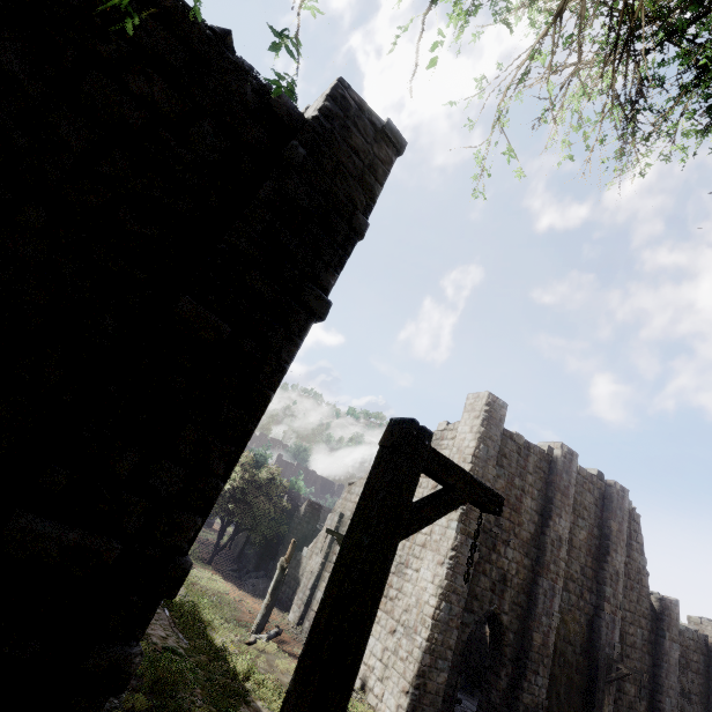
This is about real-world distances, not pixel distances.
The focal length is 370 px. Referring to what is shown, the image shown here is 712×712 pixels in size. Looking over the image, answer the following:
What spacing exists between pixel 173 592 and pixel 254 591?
23.9 meters

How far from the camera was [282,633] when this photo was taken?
17.1 metres

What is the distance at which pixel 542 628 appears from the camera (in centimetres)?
1485

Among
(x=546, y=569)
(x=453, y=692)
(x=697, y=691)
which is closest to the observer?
(x=453, y=692)

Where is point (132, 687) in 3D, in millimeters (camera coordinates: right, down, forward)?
(-5155, 7633, 8515)

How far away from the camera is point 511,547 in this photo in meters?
15.5

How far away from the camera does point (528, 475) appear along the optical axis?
16.9 metres

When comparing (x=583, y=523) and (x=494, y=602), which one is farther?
(x=583, y=523)

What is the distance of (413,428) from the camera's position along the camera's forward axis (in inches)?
118

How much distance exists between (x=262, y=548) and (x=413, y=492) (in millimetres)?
30214

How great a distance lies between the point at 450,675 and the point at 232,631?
831cm

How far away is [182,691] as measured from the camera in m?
9.02

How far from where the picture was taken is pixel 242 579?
81.9 feet

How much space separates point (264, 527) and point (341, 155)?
26.0 metres

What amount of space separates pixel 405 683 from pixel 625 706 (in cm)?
1233

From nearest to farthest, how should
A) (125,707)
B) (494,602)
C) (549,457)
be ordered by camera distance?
(125,707) → (494,602) → (549,457)

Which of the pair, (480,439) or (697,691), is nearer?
(480,439)

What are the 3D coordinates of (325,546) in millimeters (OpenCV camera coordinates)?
(-1734, 10852, 21150)

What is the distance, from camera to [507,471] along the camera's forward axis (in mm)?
16366

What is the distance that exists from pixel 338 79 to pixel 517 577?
17919 millimetres

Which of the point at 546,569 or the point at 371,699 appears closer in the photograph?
the point at 371,699

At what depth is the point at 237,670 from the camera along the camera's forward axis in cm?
1093

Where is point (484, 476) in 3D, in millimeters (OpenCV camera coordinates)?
(5312, 4942, 15207)
